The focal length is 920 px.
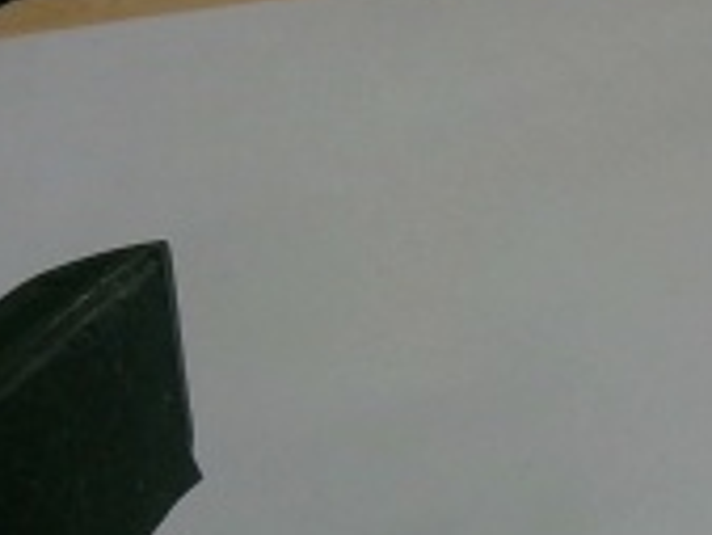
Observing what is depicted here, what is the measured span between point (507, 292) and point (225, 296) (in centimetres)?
7.8

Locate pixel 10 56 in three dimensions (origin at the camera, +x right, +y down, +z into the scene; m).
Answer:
(-0.135, -0.085, 0.402)

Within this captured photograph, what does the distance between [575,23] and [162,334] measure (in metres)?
0.324

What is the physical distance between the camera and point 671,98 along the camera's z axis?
12.52 inches

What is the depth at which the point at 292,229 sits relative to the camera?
0.941ft

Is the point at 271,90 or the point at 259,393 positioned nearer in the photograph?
the point at 259,393

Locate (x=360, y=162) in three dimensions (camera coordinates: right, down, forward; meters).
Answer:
(0.003, -0.035, 0.311)

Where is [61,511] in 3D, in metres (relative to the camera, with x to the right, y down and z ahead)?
(-0.022, 0.019, 0.076)

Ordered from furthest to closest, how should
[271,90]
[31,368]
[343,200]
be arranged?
[271,90]
[343,200]
[31,368]

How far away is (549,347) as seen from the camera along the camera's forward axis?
0.234 metres

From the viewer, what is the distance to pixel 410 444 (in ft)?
0.712

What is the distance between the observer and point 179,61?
383mm

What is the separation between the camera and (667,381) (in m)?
0.218

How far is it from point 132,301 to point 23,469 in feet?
0.058

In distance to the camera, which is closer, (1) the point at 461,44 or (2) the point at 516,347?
(2) the point at 516,347

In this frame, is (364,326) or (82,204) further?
(82,204)

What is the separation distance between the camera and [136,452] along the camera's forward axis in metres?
0.085

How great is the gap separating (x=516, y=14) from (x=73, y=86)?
17.7 centimetres

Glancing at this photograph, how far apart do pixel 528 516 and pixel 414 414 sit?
0.040 metres

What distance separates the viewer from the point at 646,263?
0.829 ft

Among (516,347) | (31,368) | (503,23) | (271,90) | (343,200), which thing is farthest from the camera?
(503,23)

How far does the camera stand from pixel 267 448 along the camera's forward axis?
22.3cm

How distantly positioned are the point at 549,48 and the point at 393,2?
81 millimetres
